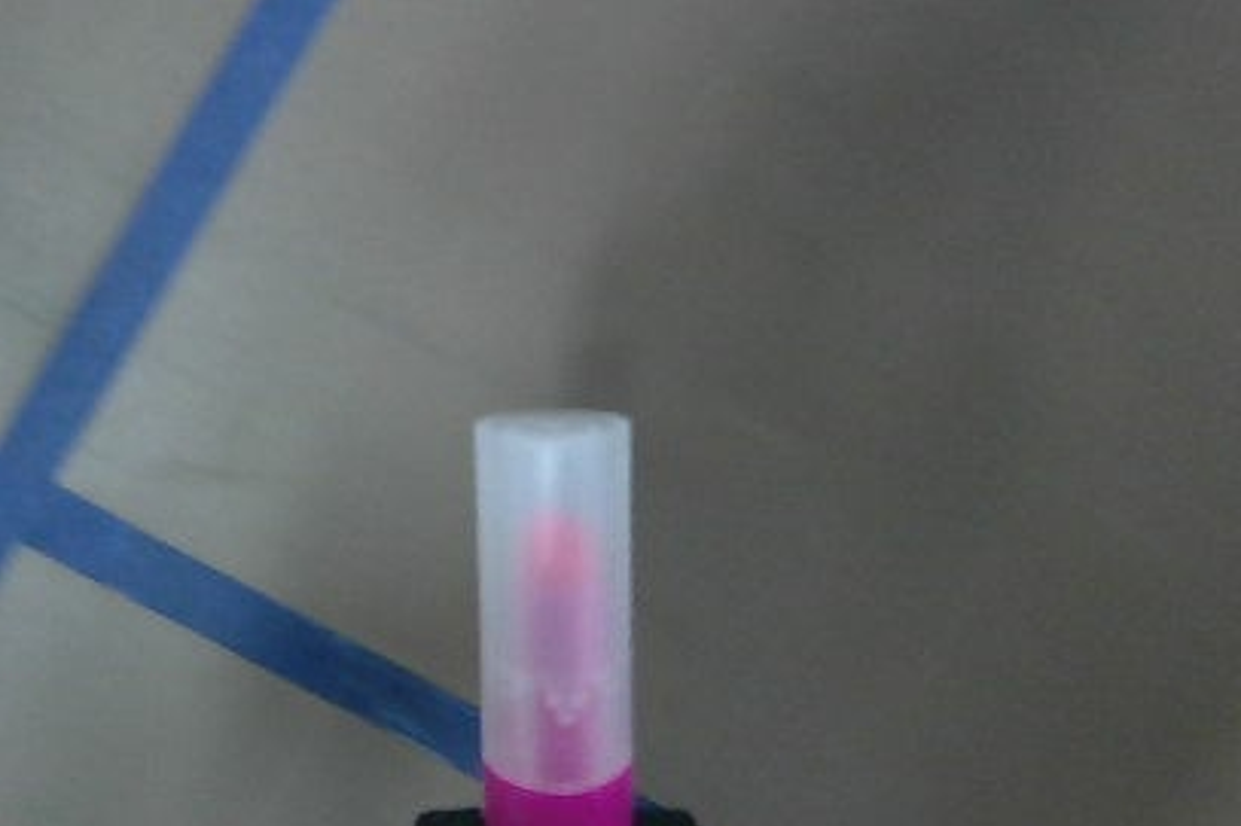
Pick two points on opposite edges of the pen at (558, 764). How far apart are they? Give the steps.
True size ≈ 1.5 cm
Endpoints: (485, 765), (629, 764)
Size in pixels = sqrt((629 - 485)^2 + (765 - 764)^2) = 144 px
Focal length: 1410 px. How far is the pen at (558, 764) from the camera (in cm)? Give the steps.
Depth = focal length * true size / size in pixels = 1410 * 1.5 / 144 = 14.7 cm
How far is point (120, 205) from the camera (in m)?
0.206
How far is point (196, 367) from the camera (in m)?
0.210
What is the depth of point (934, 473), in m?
0.223
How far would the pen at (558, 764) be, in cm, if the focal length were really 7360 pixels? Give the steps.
Depth = focal length * true size / size in pixels = 7360 * 1.5 / 144 = 76.7 cm
